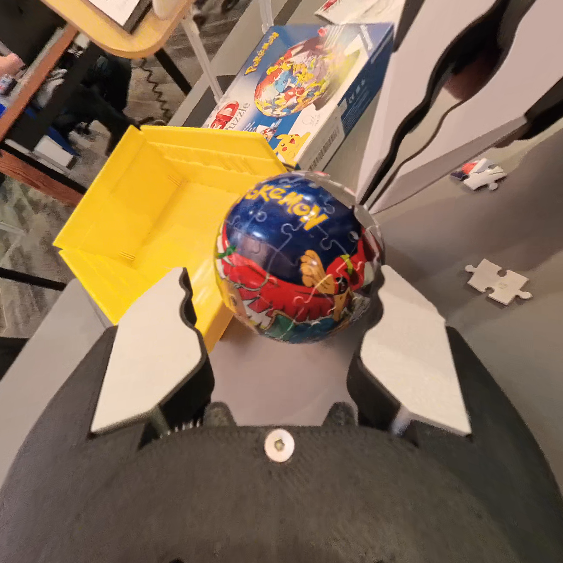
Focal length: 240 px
- the surface at (x=30, y=436) to the surface at (x=539, y=100) straight line: 7.3 in
- foreground pick, the surface at (x=482, y=463) vs the surface at (x=429, y=16): the surface at (x=482, y=463)
- the surface at (x=539, y=100) camera range: 3.4 in
- z offset the surface at (x=103, y=158) from the surface at (x=30, y=436): 101.1 in
- camera-nearest of the surface at (x=171, y=13) and the surface at (x=15, y=160): the surface at (x=171, y=13)
- distance from the surface at (x=482, y=463) to the surface at (x=15, y=160): 113.2 in
